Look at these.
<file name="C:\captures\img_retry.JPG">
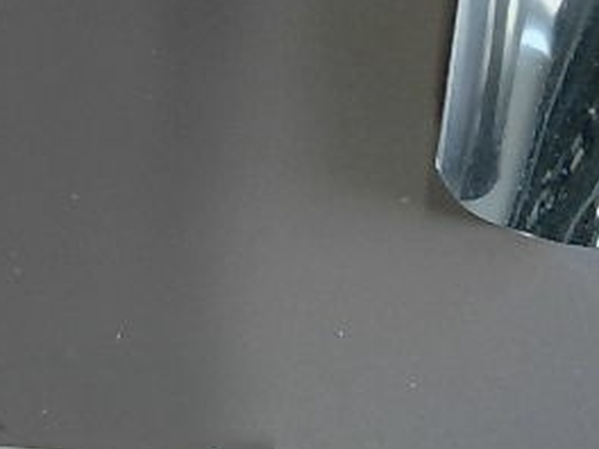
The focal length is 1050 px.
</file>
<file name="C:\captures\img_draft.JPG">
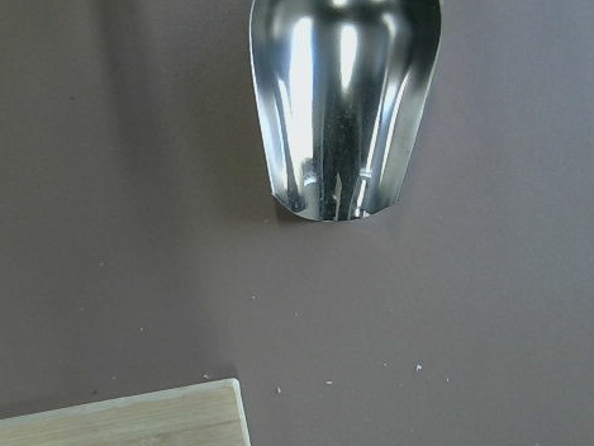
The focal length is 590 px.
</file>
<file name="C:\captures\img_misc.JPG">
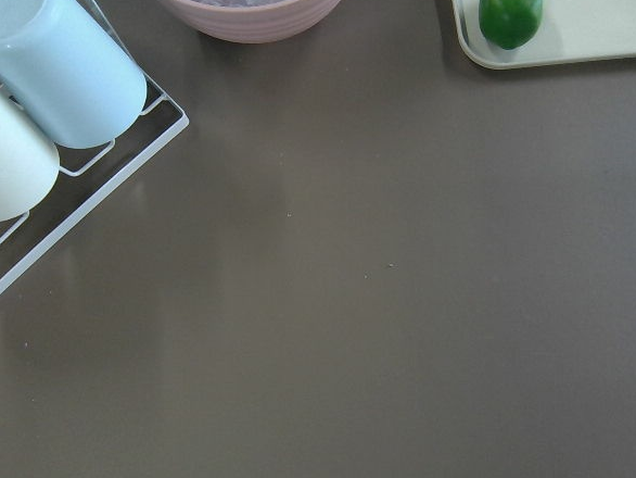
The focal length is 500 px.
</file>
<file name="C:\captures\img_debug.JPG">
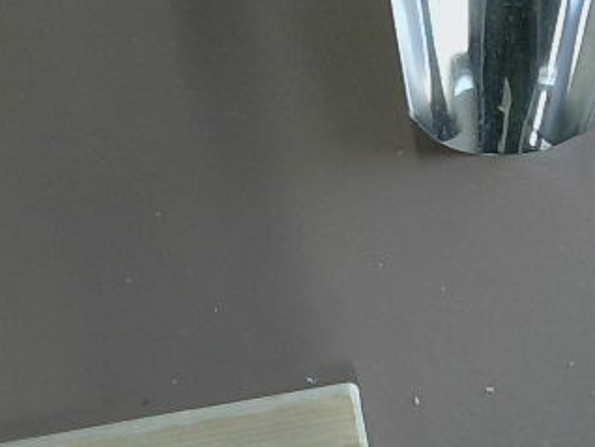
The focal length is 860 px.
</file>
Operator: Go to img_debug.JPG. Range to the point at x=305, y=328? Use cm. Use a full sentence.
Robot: Seen from the camera, the point at x=305, y=328 lies at a depth of 34.8 centimetres.
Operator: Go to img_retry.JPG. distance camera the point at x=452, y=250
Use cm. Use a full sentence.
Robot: The estimated depth of the point at x=452, y=250 from the camera is 31.4 centimetres.
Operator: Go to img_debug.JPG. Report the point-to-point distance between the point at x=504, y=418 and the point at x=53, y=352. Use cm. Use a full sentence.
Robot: Going straight from the point at x=504, y=418 to the point at x=53, y=352 covers 18.0 centimetres.
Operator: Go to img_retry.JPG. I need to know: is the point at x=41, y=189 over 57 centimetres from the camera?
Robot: no
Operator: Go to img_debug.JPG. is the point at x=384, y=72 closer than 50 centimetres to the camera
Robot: yes
